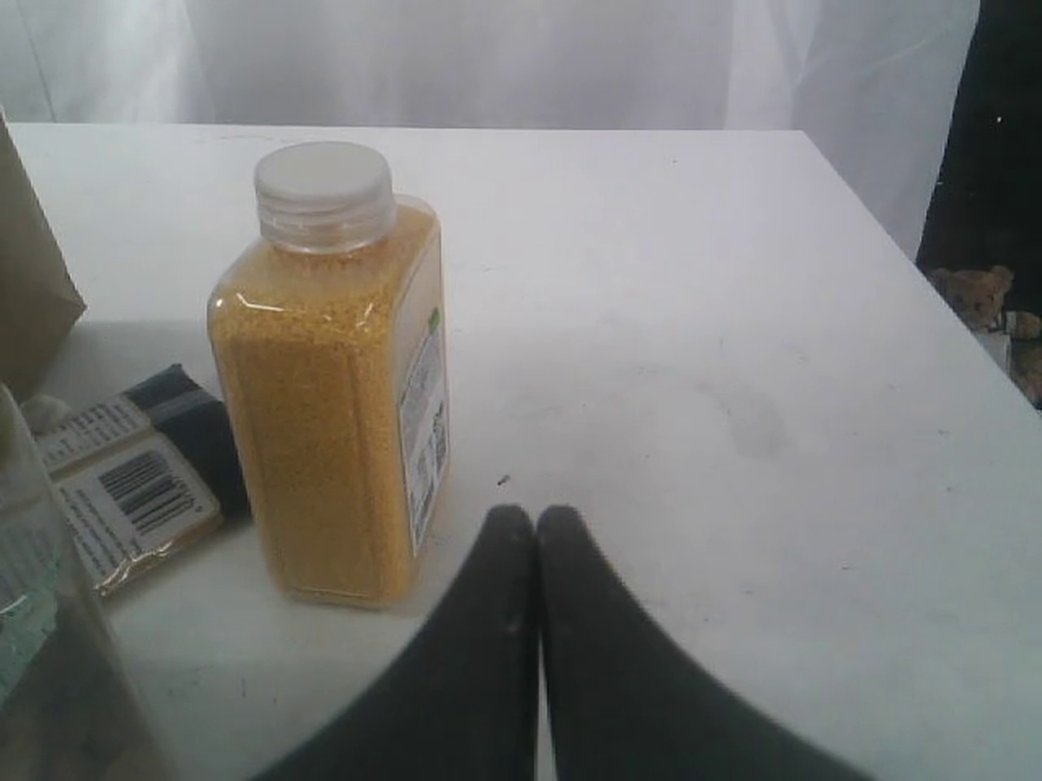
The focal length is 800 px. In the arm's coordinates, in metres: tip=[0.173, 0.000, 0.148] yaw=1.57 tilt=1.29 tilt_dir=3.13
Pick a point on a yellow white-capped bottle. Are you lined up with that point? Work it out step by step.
Yellow white-capped bottle: pixel (328, 409)
Spot straight below the gripper: below the image
Offset right in the image ≈ -0.056 m
Offset up in the image ≈ 0.110 m
Image right, in the arm's axes = (cos(yaw), sin(yaw)) = (cos(1.57), sin(1.57)) = (0.001, 1.000)
Image up, in the arm's axes = (-sin(yaw), cos(yaw)) = (-1.000, 0.001)
Move = offset right * image right + offset up * image up = -0.056 * (0.001, 1.000) + 0.110 * (-1.000, 0.001) = (-0.110, -0.056) m
Target = tip + move = (0.173, 0.000) + (-0.110, -0.056) = (0.063, -0.056) m
Length of the move = sqrt((-0.110)^2 + (-0.056)^2) = 0.123 m
Lined up (within 0.02 m)? 0.123 >= 0.02, so no
